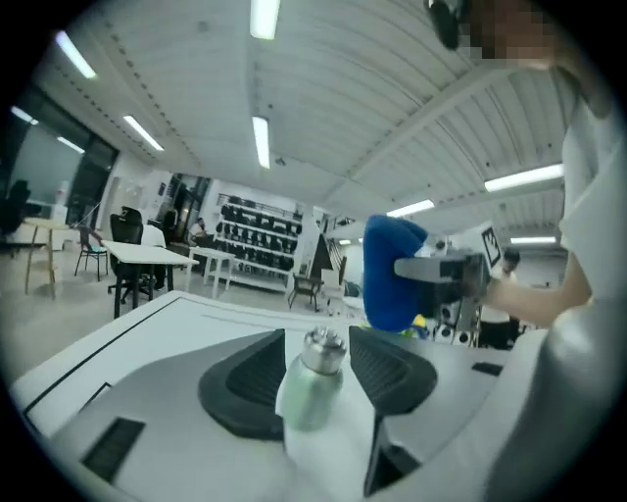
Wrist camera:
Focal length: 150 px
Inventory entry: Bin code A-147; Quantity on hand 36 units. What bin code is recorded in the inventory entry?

A-147

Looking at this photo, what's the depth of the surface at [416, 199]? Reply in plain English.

Looking through the camera, the surface at [416, 199] is about 2.80m away.

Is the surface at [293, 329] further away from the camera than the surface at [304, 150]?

Nope.

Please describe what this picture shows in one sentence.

A fisheye view shows a pale green bottle with a silvery top between two black gripper fingers, with a blue object held nearby by a person's device and a bright room with tables, chairs and shelves in the background.

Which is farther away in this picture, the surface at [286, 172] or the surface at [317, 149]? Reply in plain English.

In this photo, of the surface at [286, 172] and the surface at [317, 149], the more distant one is the surface at [286, 172].

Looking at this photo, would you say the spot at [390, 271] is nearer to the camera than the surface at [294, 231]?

Yep.

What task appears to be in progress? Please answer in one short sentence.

A gripper appears to be picking up or handling a small bottle.

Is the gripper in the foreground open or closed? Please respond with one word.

Open

